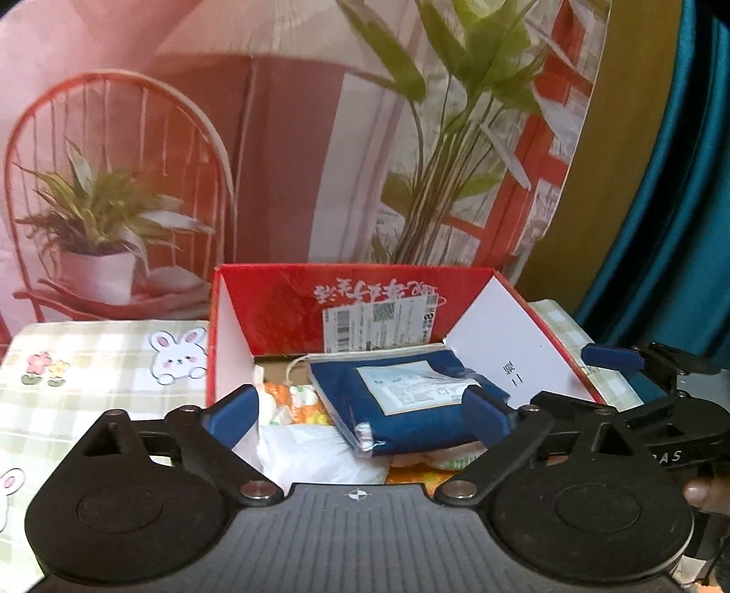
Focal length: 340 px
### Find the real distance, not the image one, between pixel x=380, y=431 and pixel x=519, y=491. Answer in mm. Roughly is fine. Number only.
186

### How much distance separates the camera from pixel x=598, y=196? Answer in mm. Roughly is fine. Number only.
547

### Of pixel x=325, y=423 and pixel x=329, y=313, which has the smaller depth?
pixel x=325, y=423

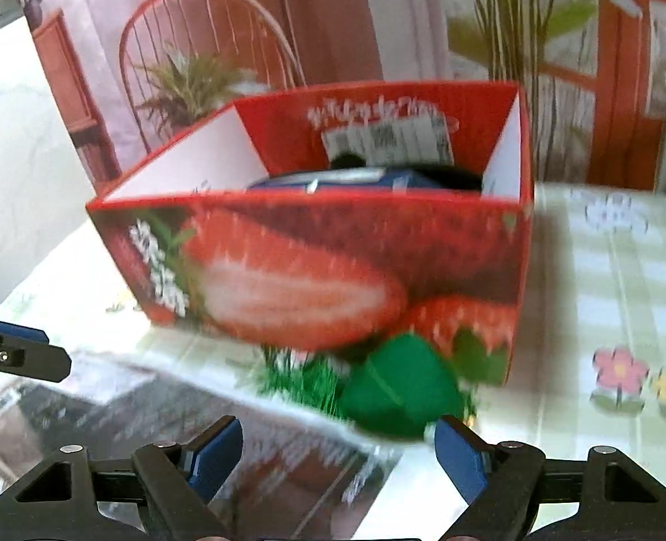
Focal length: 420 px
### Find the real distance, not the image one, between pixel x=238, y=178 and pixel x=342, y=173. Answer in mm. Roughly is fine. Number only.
192

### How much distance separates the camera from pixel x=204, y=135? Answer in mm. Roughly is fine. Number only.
413

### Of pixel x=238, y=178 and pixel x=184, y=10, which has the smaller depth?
pixel x=238, y=178

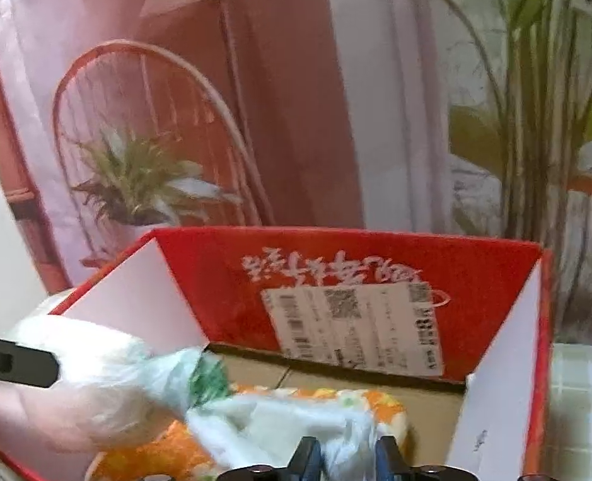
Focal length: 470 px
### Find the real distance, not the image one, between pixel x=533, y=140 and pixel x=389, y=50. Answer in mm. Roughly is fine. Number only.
151

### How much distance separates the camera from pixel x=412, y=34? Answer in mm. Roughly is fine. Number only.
381

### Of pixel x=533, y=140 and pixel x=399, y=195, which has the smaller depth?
pixel x=533, y=140

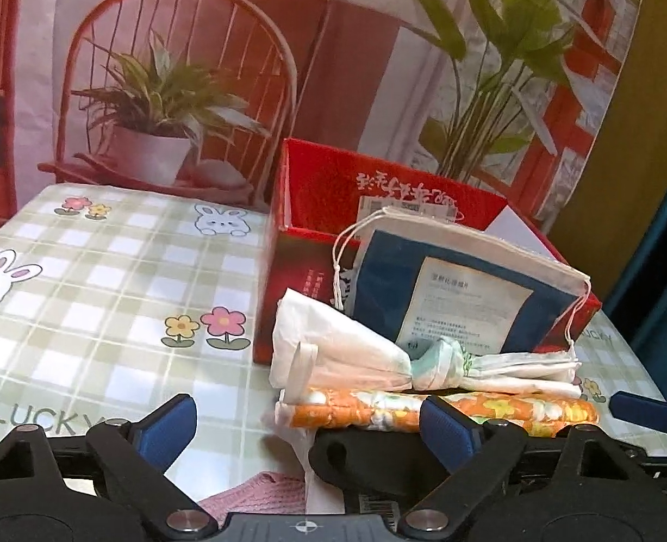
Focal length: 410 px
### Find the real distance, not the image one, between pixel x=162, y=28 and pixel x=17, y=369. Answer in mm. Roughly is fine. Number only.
514

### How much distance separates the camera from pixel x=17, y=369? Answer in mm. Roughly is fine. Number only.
243

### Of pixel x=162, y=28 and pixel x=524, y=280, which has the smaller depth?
pixel x=524, y=280

